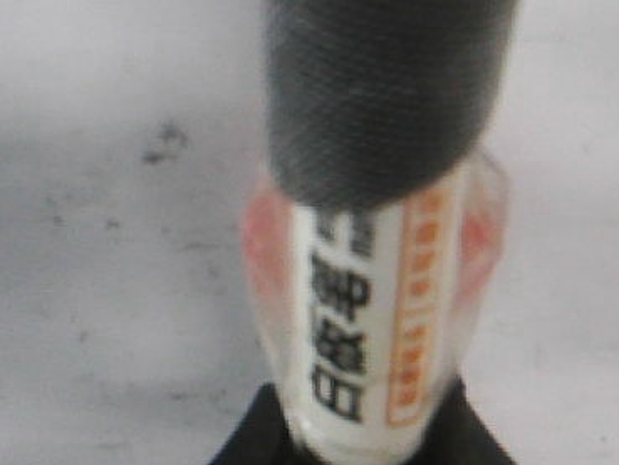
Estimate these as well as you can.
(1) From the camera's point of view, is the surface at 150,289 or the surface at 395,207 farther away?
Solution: The surface at 150,289.
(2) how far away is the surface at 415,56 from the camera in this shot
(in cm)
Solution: Roughly 6.7 cm.
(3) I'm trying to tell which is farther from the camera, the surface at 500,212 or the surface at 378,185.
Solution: The surface at 500,212.
